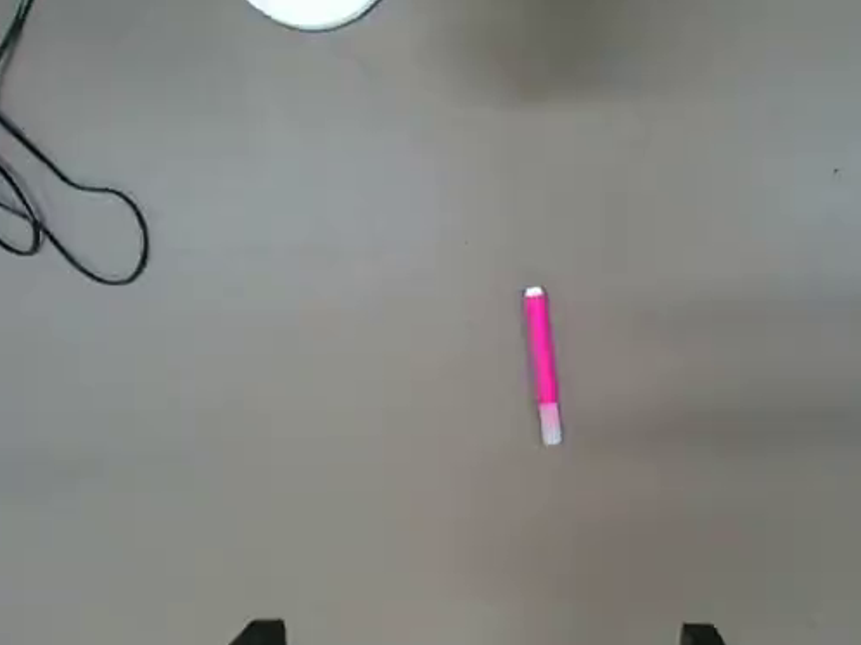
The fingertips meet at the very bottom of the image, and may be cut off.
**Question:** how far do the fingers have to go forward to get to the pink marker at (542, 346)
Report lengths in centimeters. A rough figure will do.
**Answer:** Roughly 41 centimeters.

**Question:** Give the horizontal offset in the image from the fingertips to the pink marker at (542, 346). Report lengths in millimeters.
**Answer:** Right 16 millimeters.

